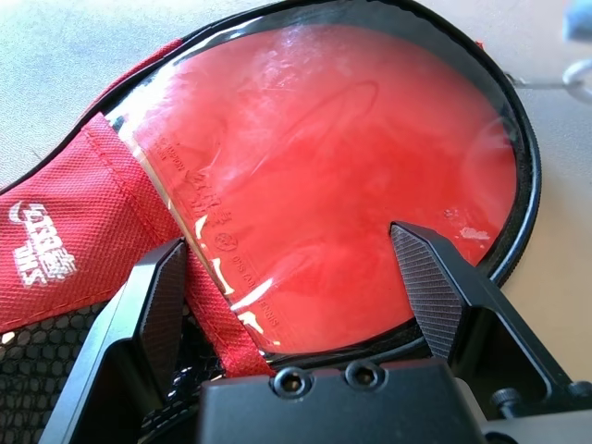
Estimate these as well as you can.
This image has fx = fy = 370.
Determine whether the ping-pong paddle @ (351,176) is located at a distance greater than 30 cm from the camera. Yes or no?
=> No.
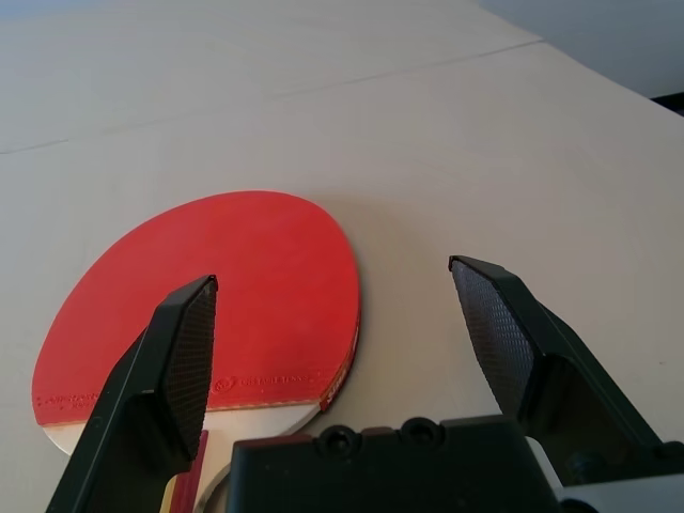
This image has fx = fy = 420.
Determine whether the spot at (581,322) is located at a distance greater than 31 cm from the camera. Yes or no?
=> No.
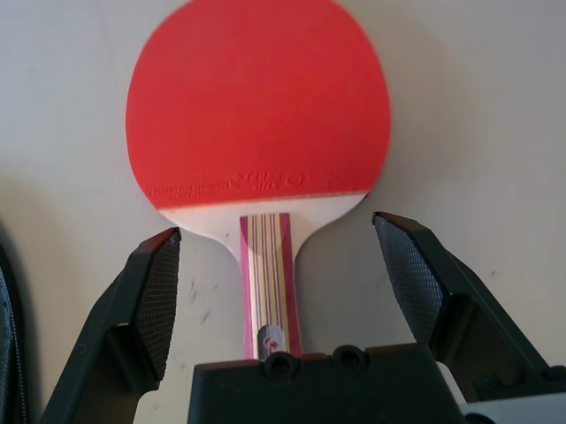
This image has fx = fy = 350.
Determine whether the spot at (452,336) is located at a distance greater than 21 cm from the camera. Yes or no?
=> No.
